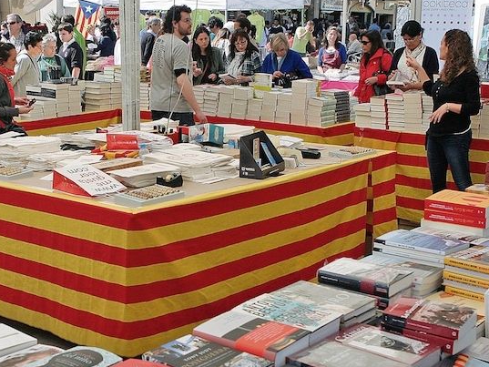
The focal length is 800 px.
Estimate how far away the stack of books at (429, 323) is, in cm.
249.8
